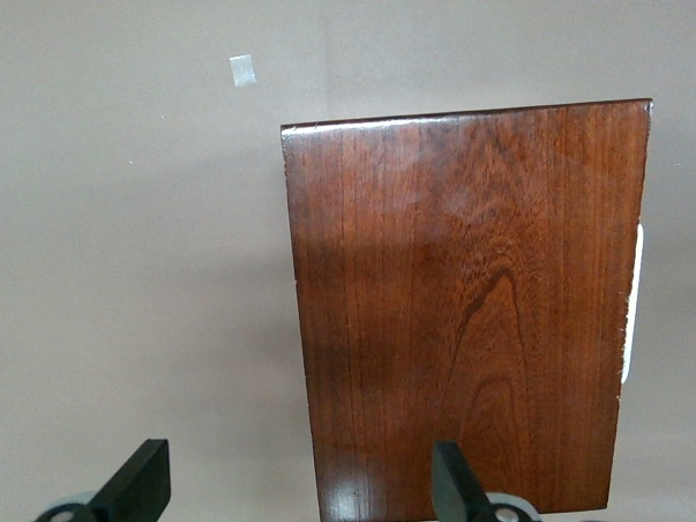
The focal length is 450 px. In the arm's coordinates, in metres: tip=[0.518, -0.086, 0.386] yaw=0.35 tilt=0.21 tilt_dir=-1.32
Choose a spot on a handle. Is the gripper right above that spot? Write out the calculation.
Handle: pixel (631, 305)
Spot straight below the gripper: (320, 294)
Offset right in the image ≈ 0.239 m
Offset up in the image ≈ -0.015 m
Image right, in the arm's axes = (cos(yaw), sin(yaw)) = (cos(0.35), sin(0.35)) = (0.939, 0.343)
Image up, in the arm's axes = (-sin(yaw), cos(yaw)) = (-0.343, 0.939)
Move = offset right * image right + offset up * image up = 0.239 * (0.939, 0.343) + (-0.015) * (-0.343, 0.939) = (0.230, 0.068) m
Goal = tip + move = (0.518, -0.086) + (0.230, 0.068) = (0.748, -0.018) m
Length of the move = sqrt(0.230^2 + 0.068^2) = 0.240 m
Lined up (within 0.02 m)? 0.240 >= 0.02, so no
